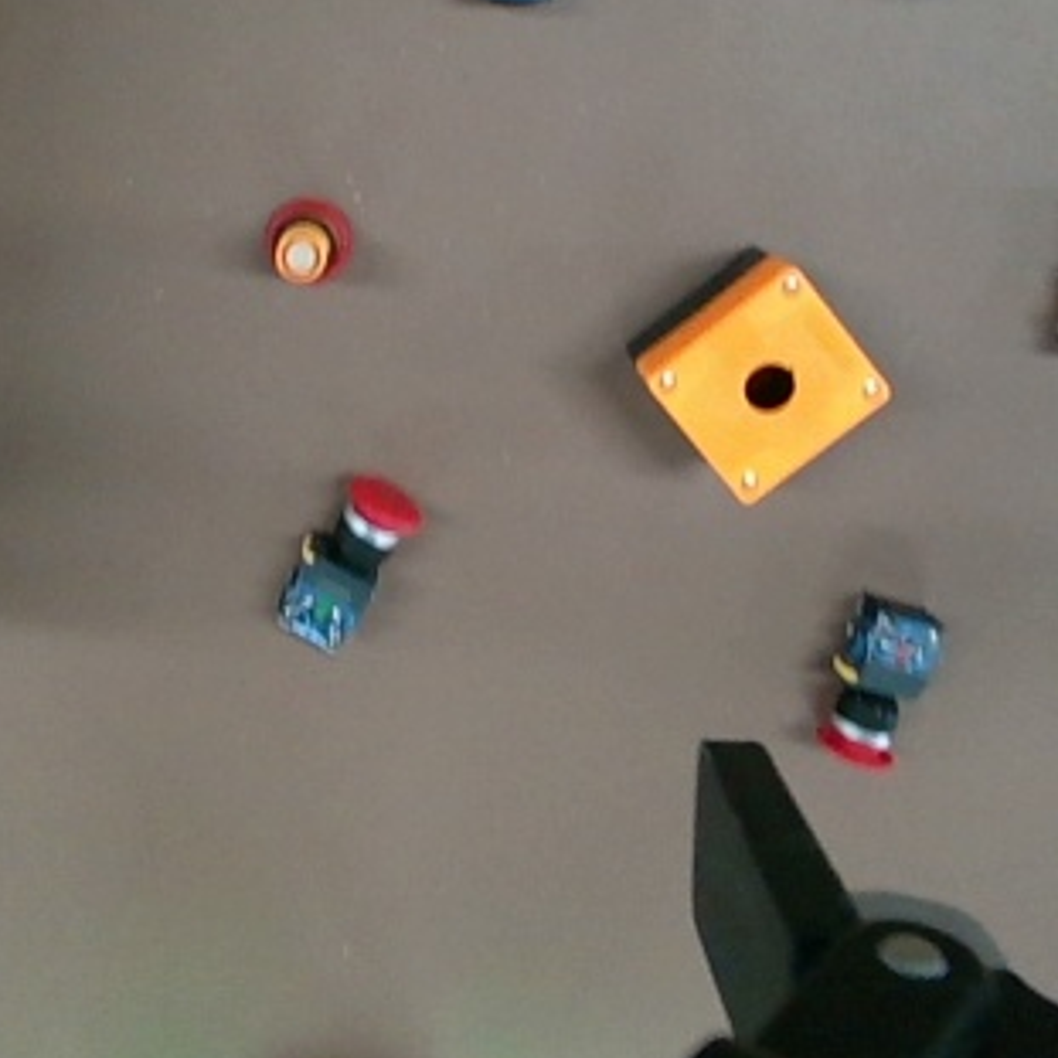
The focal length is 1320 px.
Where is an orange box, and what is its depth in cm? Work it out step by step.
Location: (753, 362)
Opposite edges: (686, 431), (832, 314)
Apparent span = sqrt((832 - 686)^2 + (431 - 314)^2) = 187 px
Physical span: about 7.7 cm
Depth = focal length * physical span / apparent span = 1320 * 7.7 / 187 = 54.4 cm
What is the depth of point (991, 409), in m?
0.618
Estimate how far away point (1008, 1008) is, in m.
0.104
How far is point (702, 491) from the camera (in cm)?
62.6
